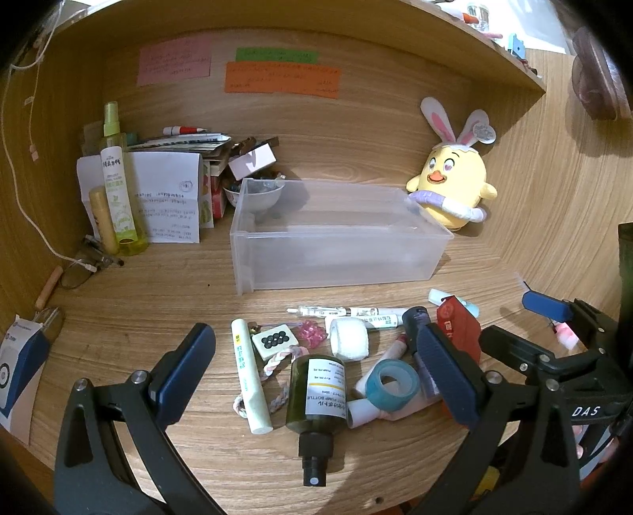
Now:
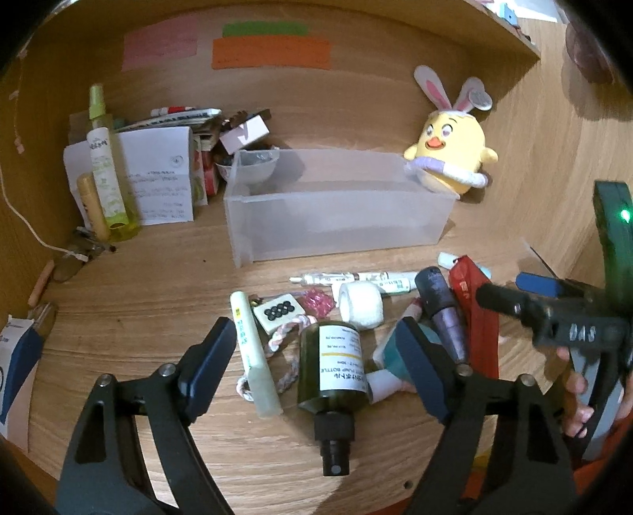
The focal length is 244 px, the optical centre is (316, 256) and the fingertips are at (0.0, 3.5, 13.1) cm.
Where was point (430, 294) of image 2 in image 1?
[414, 332]
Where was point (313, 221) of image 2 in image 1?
[311, 255]
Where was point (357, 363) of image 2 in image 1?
[340, 393]
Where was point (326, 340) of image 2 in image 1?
[313, 371]
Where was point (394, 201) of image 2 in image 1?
[390, 239]
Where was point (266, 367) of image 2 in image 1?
[260, 390]
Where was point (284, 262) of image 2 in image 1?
[282, 292]
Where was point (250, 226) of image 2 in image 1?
[252, 257]
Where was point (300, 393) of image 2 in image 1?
[288, 415]
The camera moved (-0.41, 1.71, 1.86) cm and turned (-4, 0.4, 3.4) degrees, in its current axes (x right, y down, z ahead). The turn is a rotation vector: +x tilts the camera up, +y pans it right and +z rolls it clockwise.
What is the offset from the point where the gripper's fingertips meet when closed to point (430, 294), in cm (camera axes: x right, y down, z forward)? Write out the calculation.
Same point in image 1: (414, 332)
Lens distortion: small
Without the rotation = (414, 332) rotated by (4, -0.4, -3.4) degrees = (414, 308)
Disparity in x = 414 - 430 = -16 px
Pixels from centre = 414 - 316 = 98 px
Depth = (focal length · move right - pixels from centre · move ahead) / disparity = (244 · (-0.41) - 98 · 1.86) / (-16) = (-100.04 - 182.28) / (-16) = -282.32 / (-16) = 17.6 cm
Right of the camera ≈ 9.0 cm
Down from the camera ≈ 2.9 cm
From the fingertips = (right, down, depth) - fingertips = (9.0, 2.9, 17.6) - (0.0, 3.5, 13.1) = (9.0, -0.6, 4.5) cm
Between the fingers? no
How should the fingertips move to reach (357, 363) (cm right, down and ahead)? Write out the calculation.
Same point in image 1: (340, 393)
Lens distortion: noticeable, but triangulation still works here
Without the rotation = (340, 393) rotated by (4, -0.4, -3.4) degrees = (345, 370)
Disparity in x = 345 - 357 = -12 px
Pixels from centre = 345 - 316 = 29 px
Depth = (focal length · move right - pixels from centre · move ahead) / disparity = (244 · (-0.41) - 29 · 1.86) / (-12) = (-100.04 - 53.94) / (-12) = -153.98 / (-12) = 12.8 cm
Right of the camera ≈ 2.4 cm
Down from the camera ≈ 6.1 cm
From the fingertips = (right, down, depth) - fingertips = (2.4, 6.1, 12.8) - (0.0, 3.5, 13.1) = (2.4, 2.6, -0.3) cm
Between the fingers? no
